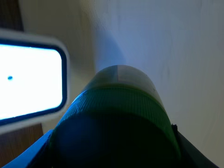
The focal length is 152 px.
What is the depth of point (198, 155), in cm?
6.4
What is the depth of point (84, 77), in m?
0.211
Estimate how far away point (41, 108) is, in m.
0.159
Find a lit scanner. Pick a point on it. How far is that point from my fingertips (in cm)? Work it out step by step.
Where the fingertips would meet: pixel (109, 139), depth ≈ 9.5 cm
Lit scanner: pixel (17, 81), depth ≈ 13.9 cm
Forward = object depth - fingertip depth = 13.9 - 9.5 = 4.4 cm
Right of the fingertips ≈ -8.5 cm
Down from the fingertips ≈ -3.6 cm
Total distance = sqrt(forward^2 + right^2 + down^2) = sqrt(4.4^2 + (-8.5)^2 + (-3.6)^2) = 10.2 cm
